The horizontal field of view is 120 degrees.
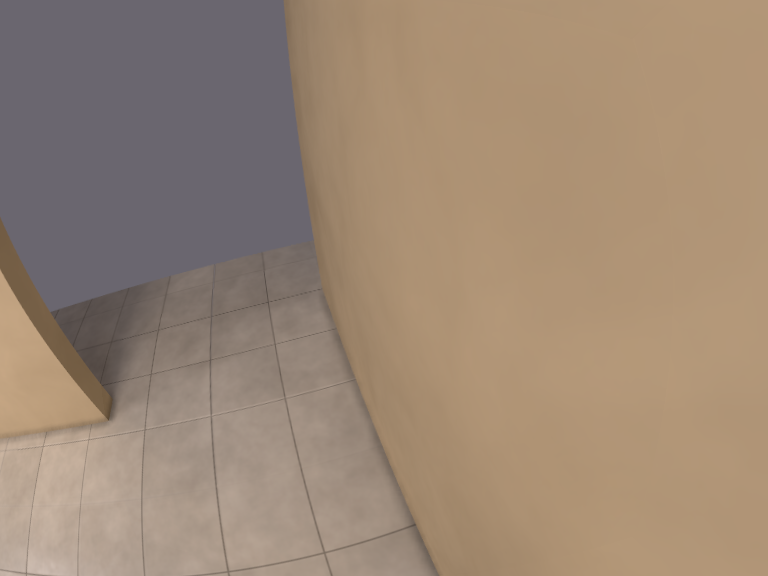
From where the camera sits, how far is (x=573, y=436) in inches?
8.16

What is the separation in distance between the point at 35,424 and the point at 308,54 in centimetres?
182.5

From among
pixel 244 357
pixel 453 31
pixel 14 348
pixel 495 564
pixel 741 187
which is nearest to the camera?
pixel 741 187

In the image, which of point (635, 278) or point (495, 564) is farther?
point (495, 564)

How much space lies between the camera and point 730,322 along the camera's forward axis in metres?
0.096

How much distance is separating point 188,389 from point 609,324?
1532 millimetres

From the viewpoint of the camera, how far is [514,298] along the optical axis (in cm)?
24.8

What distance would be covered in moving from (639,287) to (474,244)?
0.510 ft

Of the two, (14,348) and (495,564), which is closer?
(495,564)

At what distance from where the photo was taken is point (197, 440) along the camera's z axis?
114.0 cm

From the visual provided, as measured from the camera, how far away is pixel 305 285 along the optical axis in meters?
1.845

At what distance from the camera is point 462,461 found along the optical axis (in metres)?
0.427

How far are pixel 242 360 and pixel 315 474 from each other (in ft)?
2.028

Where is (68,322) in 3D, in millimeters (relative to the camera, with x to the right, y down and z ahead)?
(-1928, 211, 1661)

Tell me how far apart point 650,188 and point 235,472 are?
1.289 metres

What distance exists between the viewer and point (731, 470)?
93 millimetres

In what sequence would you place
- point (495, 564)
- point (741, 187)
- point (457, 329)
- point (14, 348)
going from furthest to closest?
point (14, 348) > point (495, 564) > point (457, 329) > point (741, 187)

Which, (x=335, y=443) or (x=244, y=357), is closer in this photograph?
(x=335, y=443)

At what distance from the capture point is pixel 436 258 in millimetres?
366

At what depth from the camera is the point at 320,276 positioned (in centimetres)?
175.5

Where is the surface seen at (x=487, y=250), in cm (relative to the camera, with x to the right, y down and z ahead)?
(7.8, -2.8, 26.9)

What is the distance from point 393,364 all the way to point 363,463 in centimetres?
59.6

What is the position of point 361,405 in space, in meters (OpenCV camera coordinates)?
(-0.081, 0.421, 1.271)
